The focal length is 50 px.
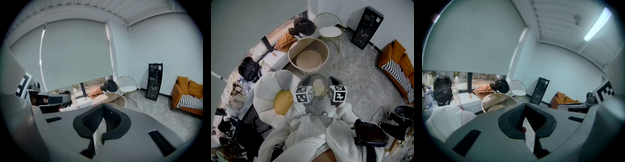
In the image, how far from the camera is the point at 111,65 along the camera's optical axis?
4.348 ft

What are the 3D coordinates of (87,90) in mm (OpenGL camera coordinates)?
(-500, -267, -1327)

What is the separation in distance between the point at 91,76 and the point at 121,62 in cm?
89.1

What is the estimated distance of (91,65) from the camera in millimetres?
1058

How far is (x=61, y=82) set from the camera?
79.6 centimetres

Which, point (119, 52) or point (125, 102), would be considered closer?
point (125, 102)

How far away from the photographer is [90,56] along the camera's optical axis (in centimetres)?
100.5

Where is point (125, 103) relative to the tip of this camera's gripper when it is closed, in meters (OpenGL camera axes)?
(0.352, -0.304, -0.596)

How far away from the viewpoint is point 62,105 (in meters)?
0.751

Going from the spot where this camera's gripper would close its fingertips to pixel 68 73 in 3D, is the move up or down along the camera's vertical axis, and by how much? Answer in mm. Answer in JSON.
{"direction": "up", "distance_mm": 204}

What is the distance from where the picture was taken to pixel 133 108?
990 mm

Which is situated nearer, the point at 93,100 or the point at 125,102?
the point at 125,102

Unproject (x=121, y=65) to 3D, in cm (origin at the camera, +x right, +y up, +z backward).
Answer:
(48.2, 43.3, -124.7)

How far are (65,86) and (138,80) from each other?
233.0cm

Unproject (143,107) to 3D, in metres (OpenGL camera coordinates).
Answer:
(0.980, -0.669, -0.921)

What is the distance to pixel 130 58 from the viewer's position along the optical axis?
1436 millimetres

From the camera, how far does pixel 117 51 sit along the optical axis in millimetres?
1101

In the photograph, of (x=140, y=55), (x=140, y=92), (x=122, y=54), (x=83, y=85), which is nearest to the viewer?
(x=83, y=85)

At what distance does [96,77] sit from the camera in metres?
1.171

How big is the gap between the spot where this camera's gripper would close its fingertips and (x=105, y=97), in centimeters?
101.8

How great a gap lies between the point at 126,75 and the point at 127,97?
0.715m

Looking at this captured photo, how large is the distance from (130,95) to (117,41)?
176.0cm

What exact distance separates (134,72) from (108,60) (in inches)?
46.67

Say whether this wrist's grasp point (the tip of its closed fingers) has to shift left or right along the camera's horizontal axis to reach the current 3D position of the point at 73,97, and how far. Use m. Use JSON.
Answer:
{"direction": "left", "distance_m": 0.619}

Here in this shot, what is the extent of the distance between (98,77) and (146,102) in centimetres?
154.3

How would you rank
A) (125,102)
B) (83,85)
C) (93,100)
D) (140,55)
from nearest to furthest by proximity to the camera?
(125,102), (93,100), (83,85), (140,55)

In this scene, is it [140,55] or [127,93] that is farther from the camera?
[140,55]
